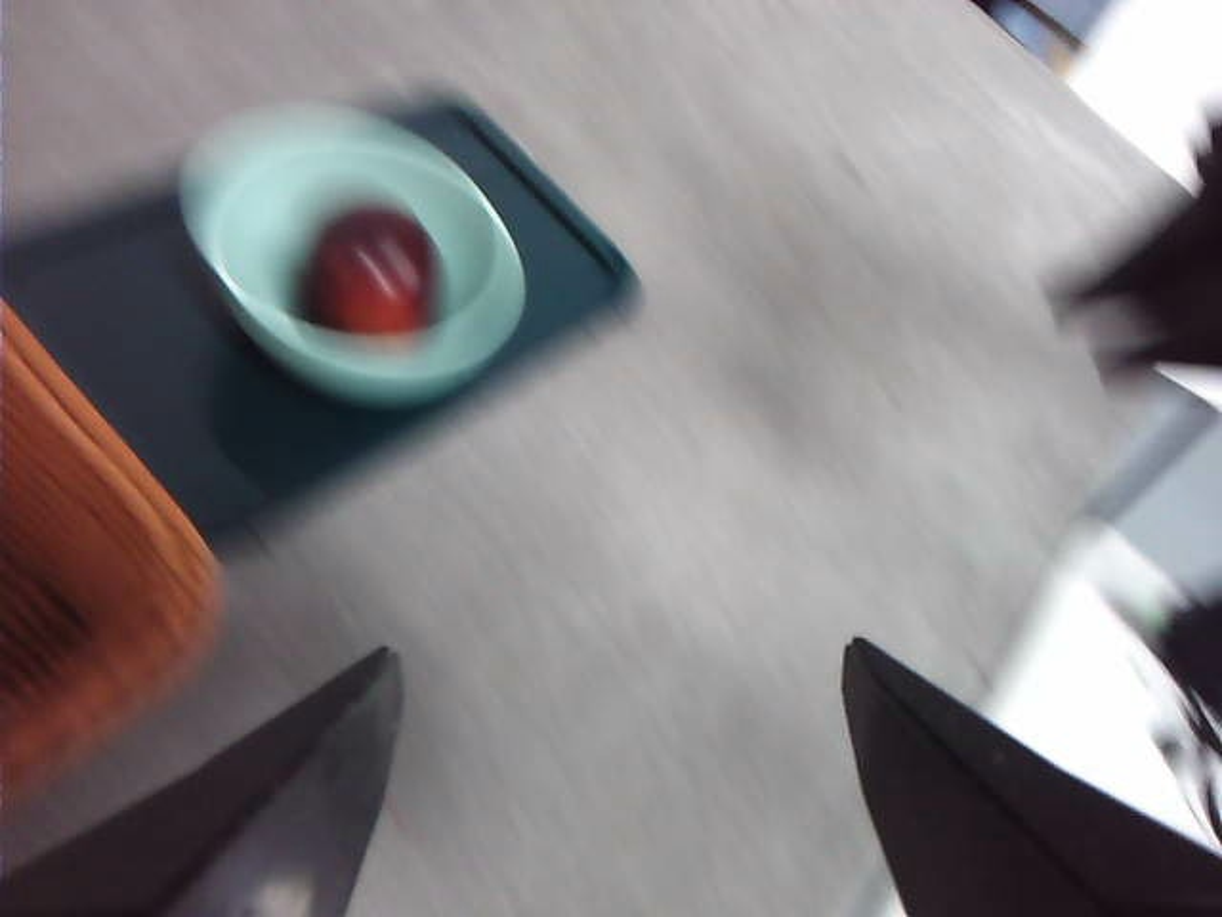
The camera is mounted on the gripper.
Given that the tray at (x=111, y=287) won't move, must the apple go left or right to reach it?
left
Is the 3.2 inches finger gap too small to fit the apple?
nope
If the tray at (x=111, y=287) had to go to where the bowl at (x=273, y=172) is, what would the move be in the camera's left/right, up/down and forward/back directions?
right by 2.4 inches, then up by 2.0 inches, then forward by 0.5 inches
